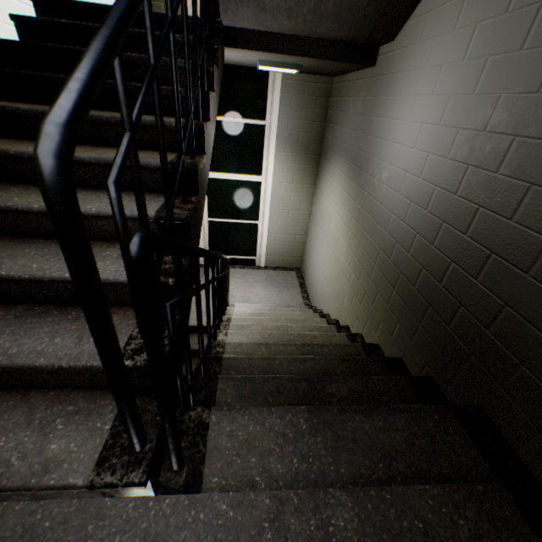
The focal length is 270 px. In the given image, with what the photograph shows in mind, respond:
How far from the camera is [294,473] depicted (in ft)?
3.43

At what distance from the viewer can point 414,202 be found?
78.0 inches

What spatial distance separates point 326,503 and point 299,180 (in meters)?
4.58

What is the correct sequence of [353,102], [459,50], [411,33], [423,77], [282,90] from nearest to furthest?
[459,50] < [423,77] < [411,33] < [353,102] < [282,90]

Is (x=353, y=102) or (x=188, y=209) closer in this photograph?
(x=188, y=209)

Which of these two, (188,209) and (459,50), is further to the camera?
(459,50)

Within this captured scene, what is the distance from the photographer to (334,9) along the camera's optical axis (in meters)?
2.11

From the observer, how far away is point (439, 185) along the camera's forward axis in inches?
68.1

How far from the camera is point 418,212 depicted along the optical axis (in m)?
1.93

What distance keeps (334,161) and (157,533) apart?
402cm

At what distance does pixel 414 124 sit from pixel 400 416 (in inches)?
78.2

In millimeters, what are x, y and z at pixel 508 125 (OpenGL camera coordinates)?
(1130, 691, -1289)

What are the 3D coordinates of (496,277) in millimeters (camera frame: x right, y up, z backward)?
(1096, -31, -1315)

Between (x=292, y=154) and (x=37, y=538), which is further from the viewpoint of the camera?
(x=292, y=154)

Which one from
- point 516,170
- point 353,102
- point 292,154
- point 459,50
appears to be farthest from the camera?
point 292,154

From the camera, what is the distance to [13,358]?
0.96m

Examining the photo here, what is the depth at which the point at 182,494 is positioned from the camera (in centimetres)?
96

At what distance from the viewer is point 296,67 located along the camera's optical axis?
316cm

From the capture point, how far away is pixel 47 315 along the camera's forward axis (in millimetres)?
1153

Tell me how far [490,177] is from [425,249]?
0.57m

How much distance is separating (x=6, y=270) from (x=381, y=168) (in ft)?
8.80

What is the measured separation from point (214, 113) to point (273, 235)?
10.9 feet

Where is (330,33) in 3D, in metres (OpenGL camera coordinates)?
(0.52, 2.06, -2.35)
